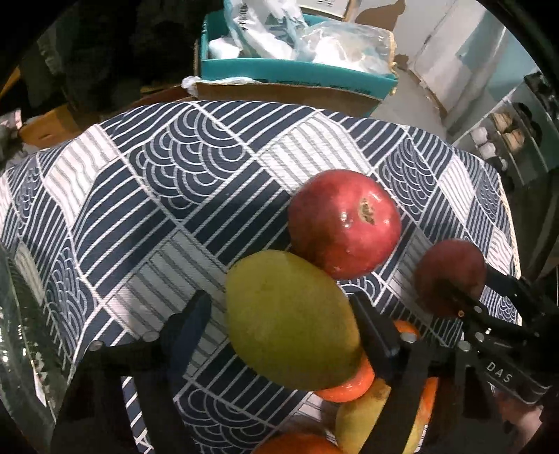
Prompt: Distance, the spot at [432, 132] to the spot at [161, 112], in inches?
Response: 51.4 in

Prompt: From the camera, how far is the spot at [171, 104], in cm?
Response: 13.9 cm

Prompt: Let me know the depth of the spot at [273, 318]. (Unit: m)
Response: 0.082 m

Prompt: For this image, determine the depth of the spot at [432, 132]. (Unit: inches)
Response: 34.4 in

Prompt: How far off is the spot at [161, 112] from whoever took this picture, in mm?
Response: 136 mm

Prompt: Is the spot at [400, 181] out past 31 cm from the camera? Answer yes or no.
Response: no

